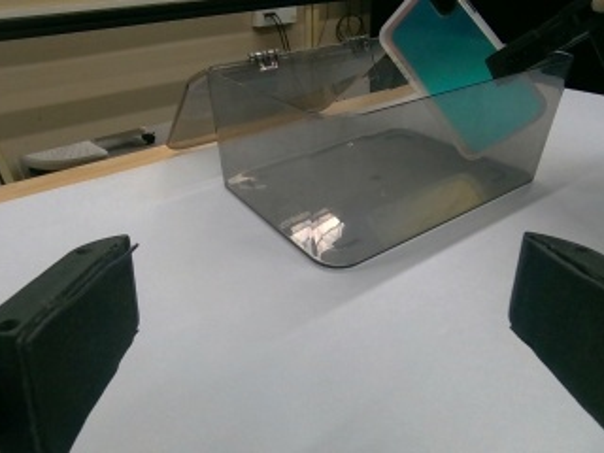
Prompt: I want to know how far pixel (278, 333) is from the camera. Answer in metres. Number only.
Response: 0.216

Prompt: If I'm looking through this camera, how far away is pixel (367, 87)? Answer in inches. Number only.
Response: 16.6

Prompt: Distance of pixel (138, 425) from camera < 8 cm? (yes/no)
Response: no

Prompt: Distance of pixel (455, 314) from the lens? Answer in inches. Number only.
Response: 8.8

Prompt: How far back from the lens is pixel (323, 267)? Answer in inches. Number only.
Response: 10.3

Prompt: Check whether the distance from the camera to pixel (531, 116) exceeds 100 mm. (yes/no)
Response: yes

